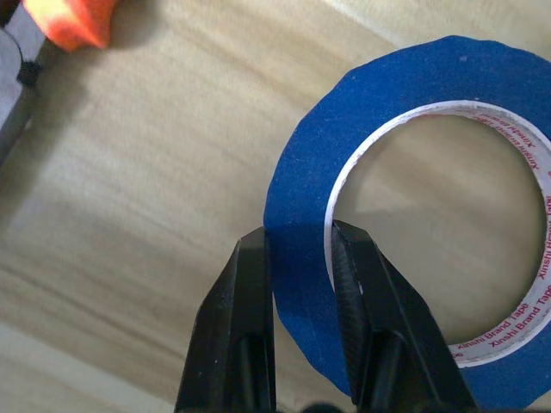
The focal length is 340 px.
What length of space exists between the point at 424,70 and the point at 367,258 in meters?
0.062

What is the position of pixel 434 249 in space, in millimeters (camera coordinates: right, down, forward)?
(57, 15, 118)

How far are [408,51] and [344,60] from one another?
0.067 feet

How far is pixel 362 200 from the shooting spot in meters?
0.117

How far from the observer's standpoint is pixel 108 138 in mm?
111

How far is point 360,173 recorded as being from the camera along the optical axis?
11.7 centimetres

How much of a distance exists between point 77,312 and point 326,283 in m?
0.086

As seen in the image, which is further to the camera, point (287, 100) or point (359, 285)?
point (287, 100)

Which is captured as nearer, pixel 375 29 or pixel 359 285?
pixel 359 285

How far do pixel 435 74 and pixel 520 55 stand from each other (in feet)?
0.089

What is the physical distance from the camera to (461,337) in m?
0.115

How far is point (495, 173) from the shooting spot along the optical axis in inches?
4.64

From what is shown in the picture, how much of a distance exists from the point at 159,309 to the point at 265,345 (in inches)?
2.58

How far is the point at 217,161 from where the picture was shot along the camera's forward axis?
11.3cm

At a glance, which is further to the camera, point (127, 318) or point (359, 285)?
point (127, 318)

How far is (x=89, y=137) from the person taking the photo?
4.33 inches

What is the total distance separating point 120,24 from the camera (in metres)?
0.107

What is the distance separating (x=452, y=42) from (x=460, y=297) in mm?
85

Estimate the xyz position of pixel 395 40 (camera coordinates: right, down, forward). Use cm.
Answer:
(4.2, -5.7, 11.4)

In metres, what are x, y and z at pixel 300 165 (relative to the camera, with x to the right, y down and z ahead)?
(0.009, -0.012, 0.101)

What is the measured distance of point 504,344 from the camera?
0.350ft
